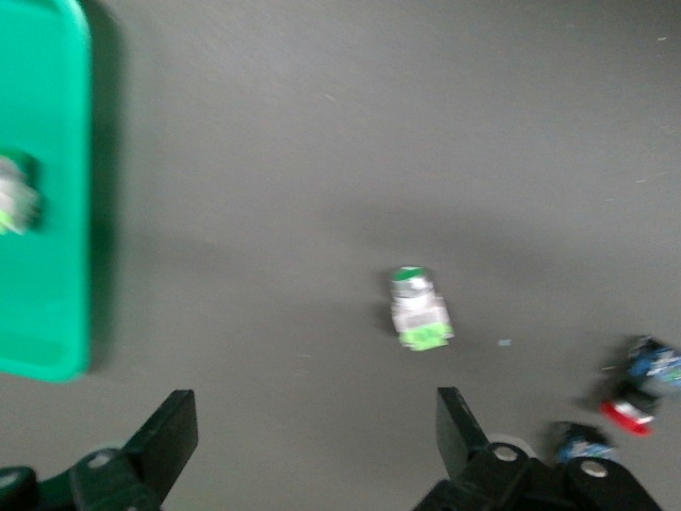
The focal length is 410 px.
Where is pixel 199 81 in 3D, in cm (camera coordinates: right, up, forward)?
(-10.9, 13.4, 30.9)

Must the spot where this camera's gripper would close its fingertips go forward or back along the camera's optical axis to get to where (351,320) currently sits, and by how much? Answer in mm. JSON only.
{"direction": "forward", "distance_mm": 201}

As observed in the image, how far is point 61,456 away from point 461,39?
0.556 m

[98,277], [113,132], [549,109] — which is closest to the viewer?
[549,109]

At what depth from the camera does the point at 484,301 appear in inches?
13.78

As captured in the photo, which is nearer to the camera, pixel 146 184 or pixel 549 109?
pixel 549 109

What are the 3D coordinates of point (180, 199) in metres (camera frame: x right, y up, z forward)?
(-0.135, 0.050, 0.340)

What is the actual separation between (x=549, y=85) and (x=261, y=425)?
0.387m

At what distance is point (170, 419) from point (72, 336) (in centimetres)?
29.0

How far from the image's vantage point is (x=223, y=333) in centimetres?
37.8

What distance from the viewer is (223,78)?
0.307 metres

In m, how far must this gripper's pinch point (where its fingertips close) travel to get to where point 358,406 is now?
0.243

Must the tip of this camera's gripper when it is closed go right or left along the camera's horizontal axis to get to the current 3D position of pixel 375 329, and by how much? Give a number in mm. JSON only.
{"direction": "right", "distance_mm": 38}

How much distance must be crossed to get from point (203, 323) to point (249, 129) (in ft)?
0.584

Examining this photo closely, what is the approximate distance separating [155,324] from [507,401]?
0.333 meters

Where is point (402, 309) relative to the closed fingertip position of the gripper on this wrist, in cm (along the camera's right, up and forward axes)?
(5.8, 2.3, 16.7)

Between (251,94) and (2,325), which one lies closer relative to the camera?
(251,94)

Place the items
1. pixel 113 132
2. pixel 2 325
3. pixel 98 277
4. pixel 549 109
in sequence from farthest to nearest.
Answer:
pixel 2 325, pixel 98 277, pixel 113 132, pixel 549 109

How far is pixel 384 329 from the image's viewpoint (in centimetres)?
36.6

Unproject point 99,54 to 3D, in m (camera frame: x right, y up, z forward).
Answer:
(-0.184, 0.154, 0.307)

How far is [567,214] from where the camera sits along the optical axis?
1.052 feet

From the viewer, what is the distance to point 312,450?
41.5 cm

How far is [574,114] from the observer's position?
0.297m

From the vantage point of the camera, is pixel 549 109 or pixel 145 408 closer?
pixel 549 109

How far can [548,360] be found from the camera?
1.192 feet

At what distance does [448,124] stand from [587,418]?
11.77 inches

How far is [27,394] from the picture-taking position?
41.9cm
